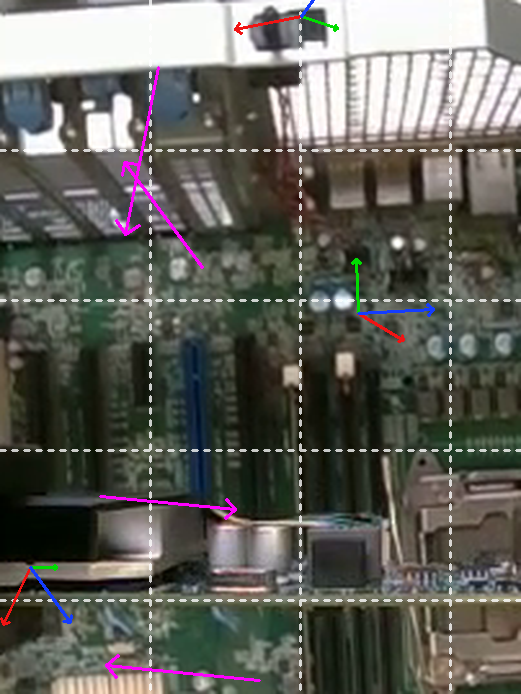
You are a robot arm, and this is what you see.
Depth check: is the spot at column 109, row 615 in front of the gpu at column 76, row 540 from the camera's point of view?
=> no
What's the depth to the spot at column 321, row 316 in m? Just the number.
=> 0.406
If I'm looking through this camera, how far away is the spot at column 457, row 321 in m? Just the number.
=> 0.402
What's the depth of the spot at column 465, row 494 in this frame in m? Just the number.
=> 0.390
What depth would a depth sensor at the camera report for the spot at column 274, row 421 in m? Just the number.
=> 0.402
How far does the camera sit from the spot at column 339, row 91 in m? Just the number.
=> 0.326
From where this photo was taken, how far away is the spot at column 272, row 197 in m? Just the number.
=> 0.400
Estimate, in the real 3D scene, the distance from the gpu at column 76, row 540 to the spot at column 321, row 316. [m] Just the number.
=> 0.272
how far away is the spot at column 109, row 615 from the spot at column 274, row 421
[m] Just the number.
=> 0.101
